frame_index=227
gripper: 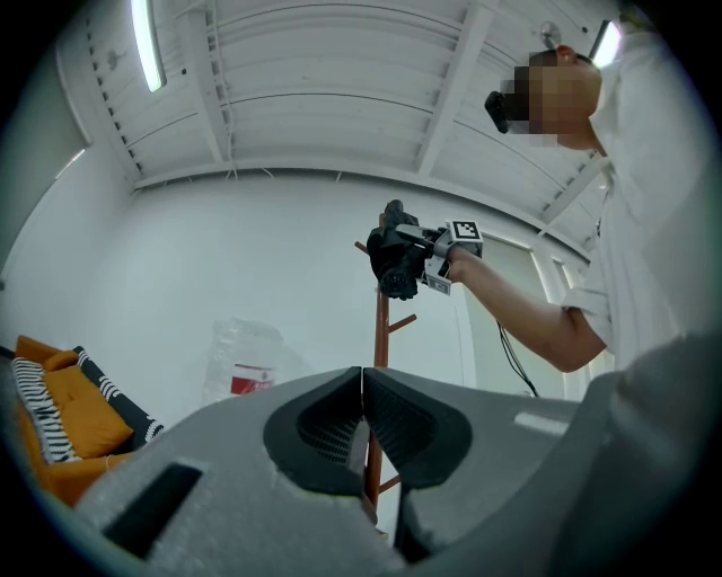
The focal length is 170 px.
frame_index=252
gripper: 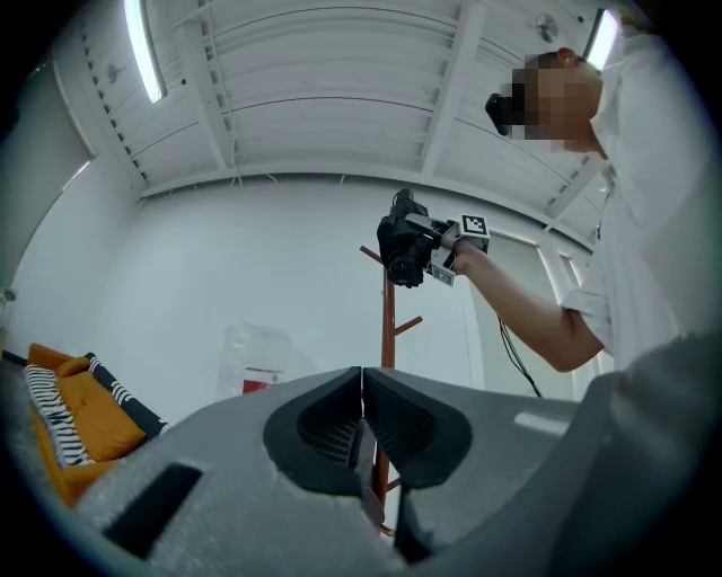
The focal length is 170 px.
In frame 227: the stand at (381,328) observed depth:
39.6 cm
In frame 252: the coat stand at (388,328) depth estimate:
40.8 cm
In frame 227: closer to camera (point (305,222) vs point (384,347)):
Point (384,347)
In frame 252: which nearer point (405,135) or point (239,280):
Point (239,280)
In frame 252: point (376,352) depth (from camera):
81.2 cm
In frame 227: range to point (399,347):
82.7 cm
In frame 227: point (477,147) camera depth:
111.7 cm
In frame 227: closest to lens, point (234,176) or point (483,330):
Point (483,330)
